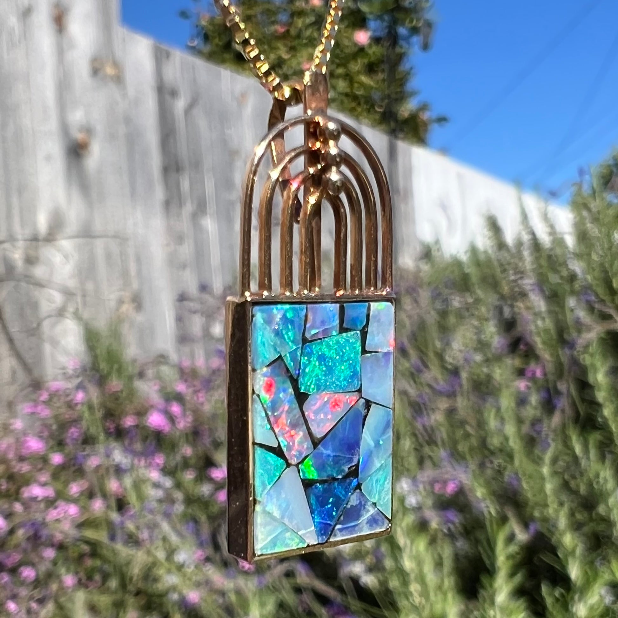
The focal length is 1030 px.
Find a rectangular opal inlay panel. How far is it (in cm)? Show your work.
Location: (321, 423)
Edges: (314, 545), (329, 304)
Size in pixels = sqrt((329 - 314)^2 + (545 - 304)^2) = 241 px
Physical size ≈ 2.3 cm
Depth = focal length * physical size / size in pixels = 1030 * 2.3 / 241 = 9.8 cm
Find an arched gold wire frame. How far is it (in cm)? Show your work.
Location: (316, 193)
Edges: (315, 115), (319, 292)
Size in pixels = sqrt((319 - 315)^2 + (292 - 115)^2) = 177 px
Physical size ≈ 1.7 cm
Depth = focal length * physical size / size in pixels = 1030 * 1.7 / 177 = 9.9 cm
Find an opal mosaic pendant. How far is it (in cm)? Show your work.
Location: (311, 352)
Edges: (303, 552), (322, 77)
Size in pixels = sqrt((322 - 303)^2 + (552 - 77)^2) = 475 px
Physical size ≈ 4.5 cm
Depth = focal length * physical size / size in pixels = 1030 * 4.5 / 475 = 9.8 cm
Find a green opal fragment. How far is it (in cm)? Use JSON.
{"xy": [331, 364], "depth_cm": 9.8}
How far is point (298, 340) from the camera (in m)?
0.10
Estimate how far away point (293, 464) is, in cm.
9.7
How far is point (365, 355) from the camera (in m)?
0.10
